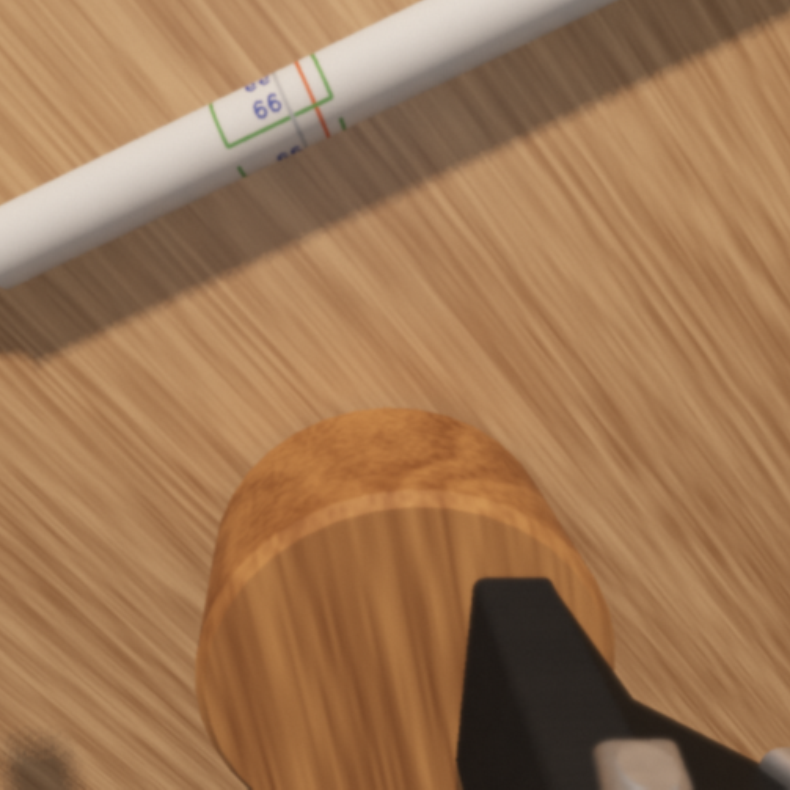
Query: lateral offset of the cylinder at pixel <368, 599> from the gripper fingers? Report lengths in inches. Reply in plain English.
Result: The lateral shift required before the jaws line up with the cylinder at pixel <368, 599> is 0.8 in to the right.
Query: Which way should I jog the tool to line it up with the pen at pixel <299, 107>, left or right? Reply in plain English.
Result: Compared with the jaws, the pen at pixel <299, 107> is off to the right.
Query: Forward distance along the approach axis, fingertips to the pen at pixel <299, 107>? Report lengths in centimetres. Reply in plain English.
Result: Along the tool axis, the pen at pixel <299, 107> sits beyond the tool tip by 2.0 cm.
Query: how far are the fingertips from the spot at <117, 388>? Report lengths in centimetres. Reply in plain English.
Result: The distance separating the spot at <117, 388> from the fingertips is 4.0 cm.
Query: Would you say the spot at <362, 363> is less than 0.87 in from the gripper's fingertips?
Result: Nope.
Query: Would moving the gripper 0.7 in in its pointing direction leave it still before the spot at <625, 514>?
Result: Yep.
